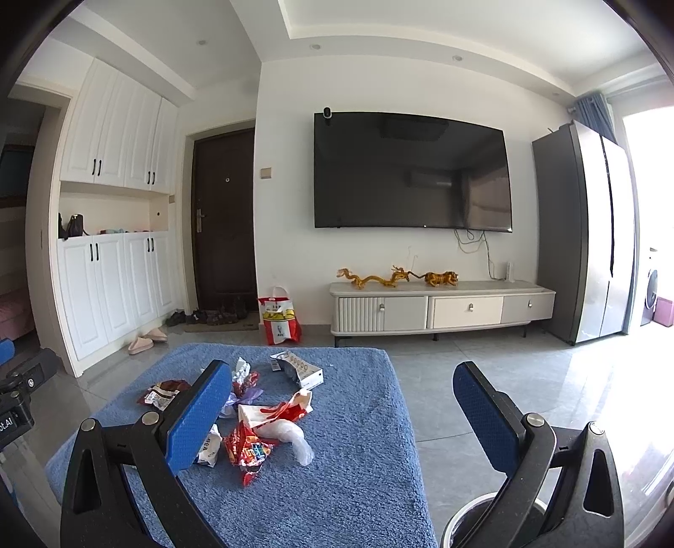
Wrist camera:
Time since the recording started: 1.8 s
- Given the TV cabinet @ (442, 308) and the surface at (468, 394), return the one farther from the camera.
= TV cabinet @ (442, 308)
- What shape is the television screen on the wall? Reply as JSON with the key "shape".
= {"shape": "rectangular"}
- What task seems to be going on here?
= Clearing up trash
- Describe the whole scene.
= This is a living room with a tiled floor, a dark door, tall cabinets on the left and a large fridge on the right. A big screen hangs above a long low unit with golden ornaments on it. In front, two black and blue grippers are over a blue cloth-covered surface scattered with wrappers and other packaging, with a bin nearby.
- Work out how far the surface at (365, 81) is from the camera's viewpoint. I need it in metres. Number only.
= 1.603
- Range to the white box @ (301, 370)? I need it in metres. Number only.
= 0.495
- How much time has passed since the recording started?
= 1.8 s
